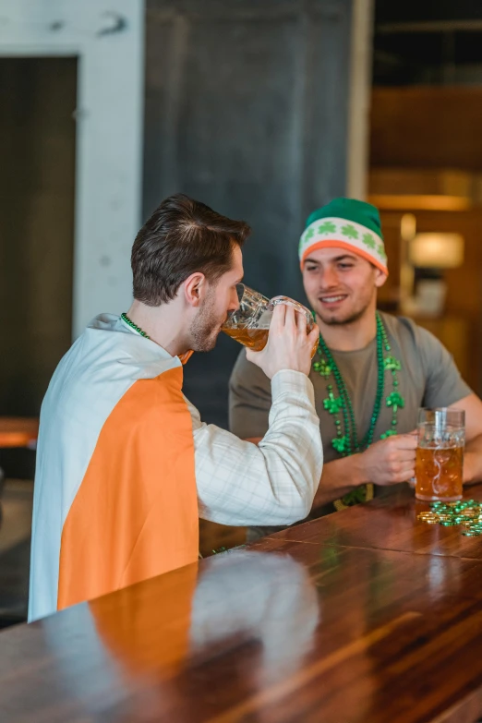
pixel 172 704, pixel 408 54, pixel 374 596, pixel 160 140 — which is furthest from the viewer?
pixel 408 54

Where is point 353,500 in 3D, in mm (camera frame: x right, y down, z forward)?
(271, 334, 2430)

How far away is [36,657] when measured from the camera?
1094 millimetres

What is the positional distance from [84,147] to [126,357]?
3545mm

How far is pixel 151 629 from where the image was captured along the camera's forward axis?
1.22 metres

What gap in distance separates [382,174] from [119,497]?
768 cm

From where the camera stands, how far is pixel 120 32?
198 inches

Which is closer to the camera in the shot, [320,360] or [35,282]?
[320,360]

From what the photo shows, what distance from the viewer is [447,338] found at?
884 centimetres

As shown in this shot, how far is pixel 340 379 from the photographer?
2.54 meters

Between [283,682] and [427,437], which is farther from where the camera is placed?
[427,437]

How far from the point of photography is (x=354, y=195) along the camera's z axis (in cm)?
475

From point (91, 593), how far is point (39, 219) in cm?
390

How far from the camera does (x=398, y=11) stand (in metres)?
6.39

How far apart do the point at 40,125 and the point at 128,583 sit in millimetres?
4015

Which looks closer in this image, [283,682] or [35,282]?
[283,682]

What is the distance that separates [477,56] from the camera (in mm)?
7926

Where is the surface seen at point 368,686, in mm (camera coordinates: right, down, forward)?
(131, 333, 1033)

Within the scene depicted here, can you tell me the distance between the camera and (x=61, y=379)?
1761 millimetres

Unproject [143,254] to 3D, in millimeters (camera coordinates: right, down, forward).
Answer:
(-177, -195, 1830)

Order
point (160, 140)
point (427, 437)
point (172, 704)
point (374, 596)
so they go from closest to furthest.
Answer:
point (172, 704), point (374, 596), point (427, 437), point (160, 140)

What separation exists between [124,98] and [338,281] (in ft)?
8.97

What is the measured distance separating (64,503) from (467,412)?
1.32 metres
